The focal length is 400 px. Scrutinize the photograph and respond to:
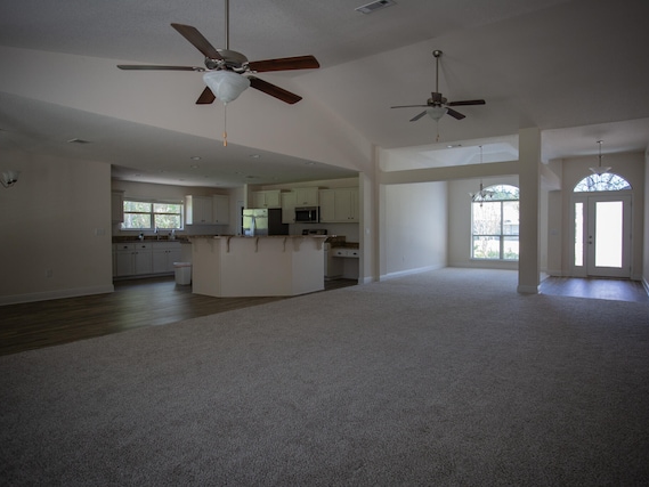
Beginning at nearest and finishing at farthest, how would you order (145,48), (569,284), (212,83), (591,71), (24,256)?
(212,83) → (145,48) → (591,71) → (24,256) → (569,284)

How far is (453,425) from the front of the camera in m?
2.32

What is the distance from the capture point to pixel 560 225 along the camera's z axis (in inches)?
398

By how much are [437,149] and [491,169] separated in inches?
105

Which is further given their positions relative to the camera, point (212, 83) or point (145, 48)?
point (145, 48)

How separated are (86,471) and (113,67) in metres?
4.16

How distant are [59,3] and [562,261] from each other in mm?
10953

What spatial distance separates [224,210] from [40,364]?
889cm

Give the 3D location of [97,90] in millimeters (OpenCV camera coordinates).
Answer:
(-2445, -1649, 4416)

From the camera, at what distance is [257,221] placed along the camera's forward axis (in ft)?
33.8

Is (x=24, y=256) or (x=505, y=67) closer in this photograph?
(x=505, y=67)

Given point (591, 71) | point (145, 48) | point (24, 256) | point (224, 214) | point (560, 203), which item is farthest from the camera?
point (224, 214)

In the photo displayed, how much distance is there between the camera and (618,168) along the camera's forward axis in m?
9.40

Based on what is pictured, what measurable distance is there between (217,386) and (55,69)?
11.8 ft

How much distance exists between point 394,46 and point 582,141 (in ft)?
18.1

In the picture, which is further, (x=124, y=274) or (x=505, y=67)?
(x=124, y=274)

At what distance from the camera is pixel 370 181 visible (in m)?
8.78

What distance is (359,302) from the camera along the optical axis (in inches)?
248

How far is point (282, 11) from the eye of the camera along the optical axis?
3.90m

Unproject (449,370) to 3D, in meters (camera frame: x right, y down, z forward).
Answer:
(1.03, 1.03, 3.25)

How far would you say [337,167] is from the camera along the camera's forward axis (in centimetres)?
794

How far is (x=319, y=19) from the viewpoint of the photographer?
4.17 meters

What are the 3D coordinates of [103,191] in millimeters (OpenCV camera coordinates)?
(-4098, -973, 7589)
